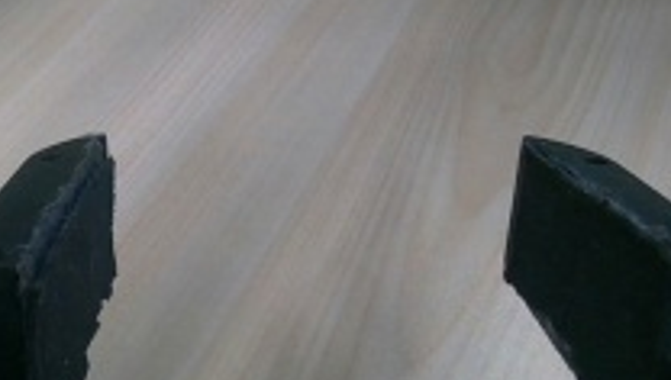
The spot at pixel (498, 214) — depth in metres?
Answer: The spot at pixel (498, 214) sits about 0.179 m away.
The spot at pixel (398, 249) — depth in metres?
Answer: The spot at pixel (398, 249) sits about 0.169 m away.
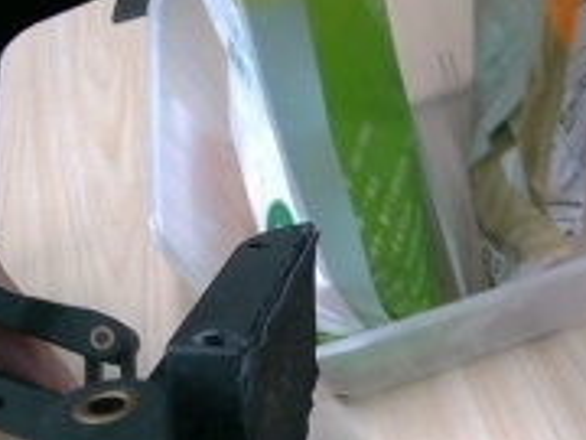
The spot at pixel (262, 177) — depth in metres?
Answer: The spot at pixel (262, 177) sits about 0.210 m away.
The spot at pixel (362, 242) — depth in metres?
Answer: The spot at pixel (362, 242) sits about 0.178 m away.
